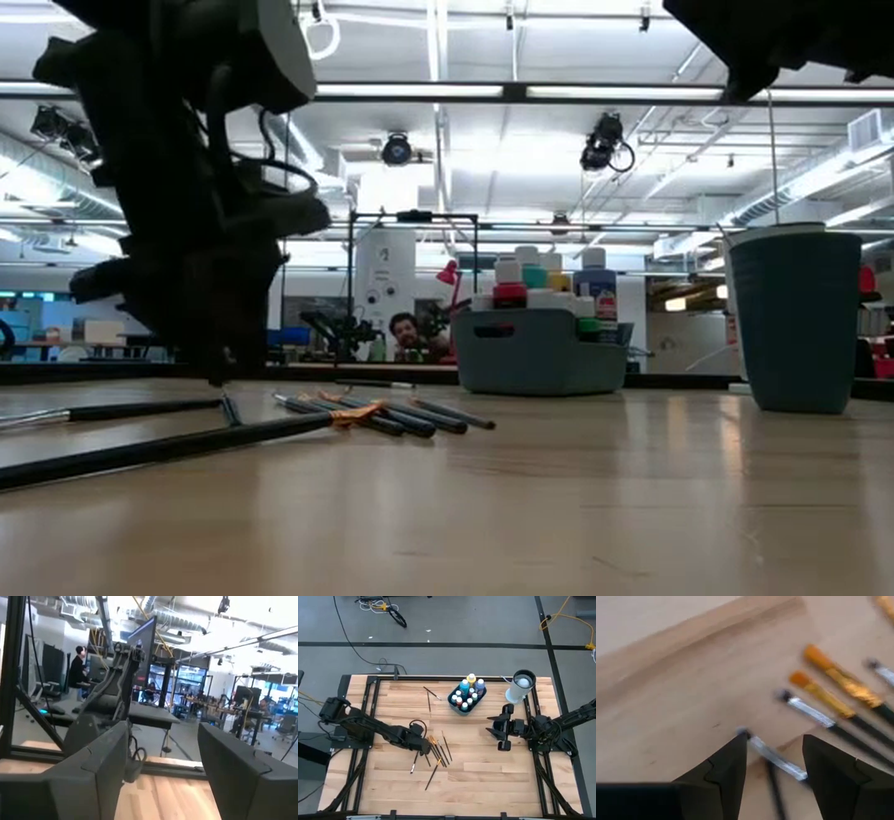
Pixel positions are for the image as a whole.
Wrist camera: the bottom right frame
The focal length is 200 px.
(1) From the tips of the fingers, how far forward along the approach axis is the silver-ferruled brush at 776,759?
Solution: roughly 0.6 in
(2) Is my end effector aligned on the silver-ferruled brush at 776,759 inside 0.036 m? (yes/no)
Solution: yes
